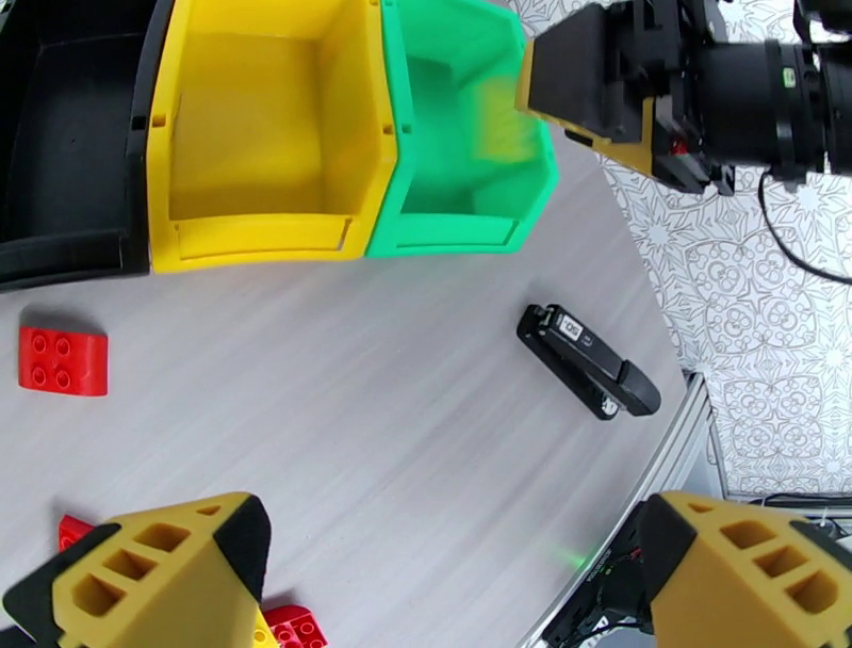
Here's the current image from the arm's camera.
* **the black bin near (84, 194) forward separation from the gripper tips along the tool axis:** 13.2 cm.
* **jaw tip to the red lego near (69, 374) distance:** 20.2 cm.
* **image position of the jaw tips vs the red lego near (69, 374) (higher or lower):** Lower.
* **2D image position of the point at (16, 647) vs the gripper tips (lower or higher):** Lower.
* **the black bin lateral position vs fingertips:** Left: 19.9 cm.
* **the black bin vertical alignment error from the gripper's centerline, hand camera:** Up: 6.2 cm.
